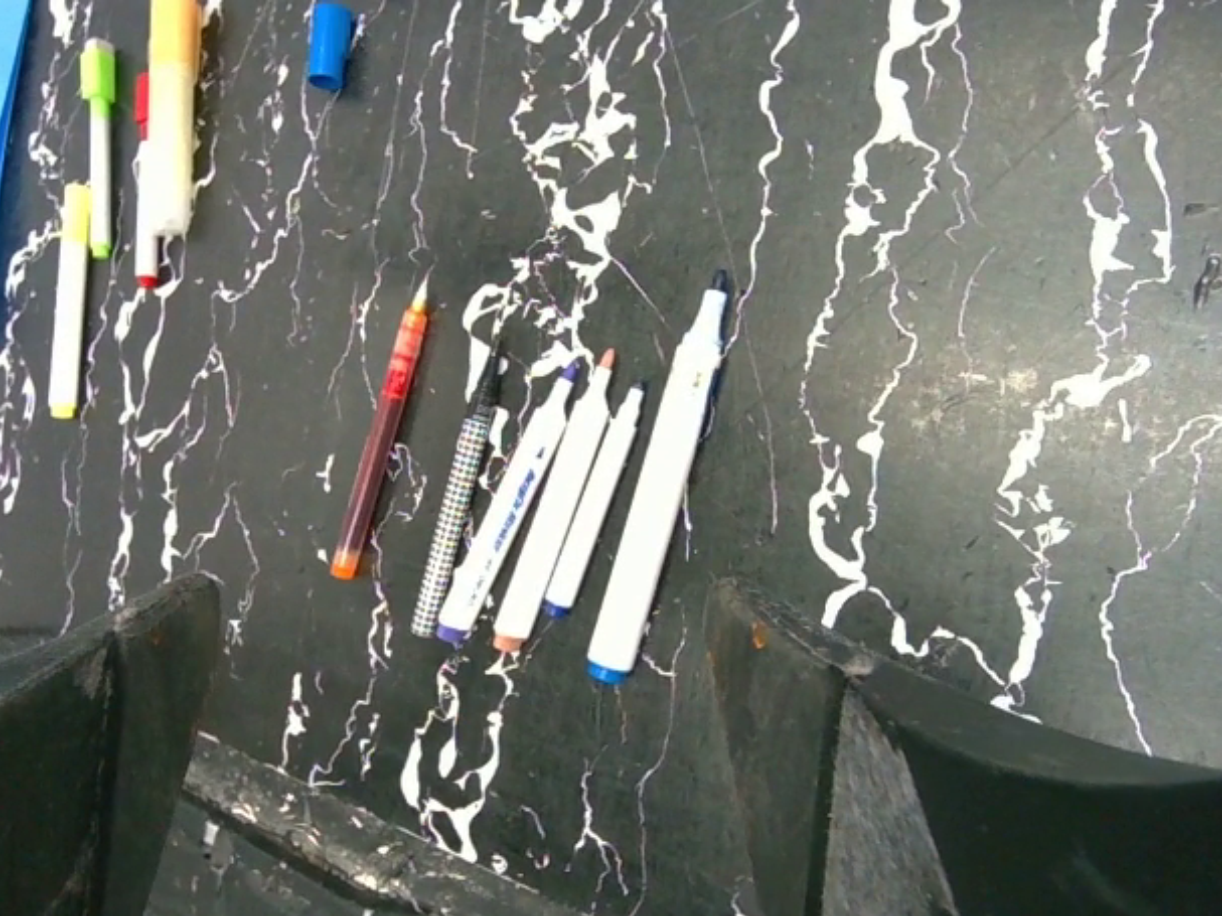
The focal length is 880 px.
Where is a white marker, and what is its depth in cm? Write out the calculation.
Pixel: (671, 447)
Endpoints: (604, 683), (725, 271)
Span in pixels = sqrt((725 - 604)**2 + (683 - 271)**2) = 429 px
Real span ~ 13.9 cm
Depth = focal length * real span / span in pixels = 880 * 13.9 / 429 = 28.5 cm
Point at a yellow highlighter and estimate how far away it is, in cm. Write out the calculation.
Pixel: (79, 202)
Endpoints: (61, 418), (80, 183)
Span in pixels = sqrt((80 - 61)**2 + (418 - 183)**2) = 236 px
Real span ~ 12.3 cm
Depth = focal length * real span / span in pixels = 880 * 12.3 / 236 = 45.9 cm
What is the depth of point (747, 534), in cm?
28.0
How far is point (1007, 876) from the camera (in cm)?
6.3
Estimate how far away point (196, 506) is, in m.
0.411
